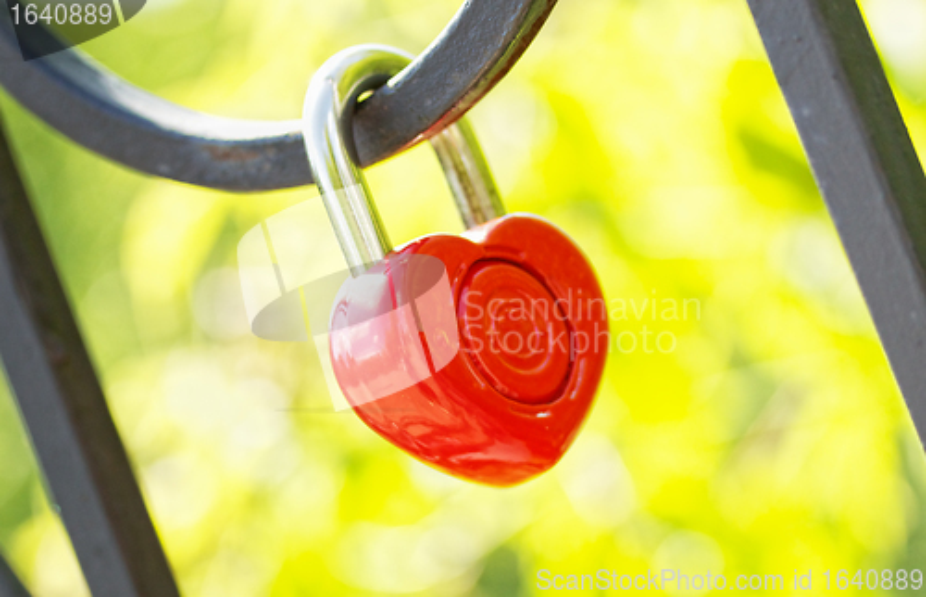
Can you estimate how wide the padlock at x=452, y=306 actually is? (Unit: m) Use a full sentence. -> For the padlock at x=452, y=306, the width is 0.037 m.
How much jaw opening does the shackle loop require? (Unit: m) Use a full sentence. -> To grasp the shackle loop, the gripper must open about 0.022 m.
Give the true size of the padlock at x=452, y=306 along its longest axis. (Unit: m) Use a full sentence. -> At full length, the padlock at x=452, y=306 measures close to 0.064 m.
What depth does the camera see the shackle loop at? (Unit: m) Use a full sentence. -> From where the picture was taken, the shackle loop is about 0.157 m away.
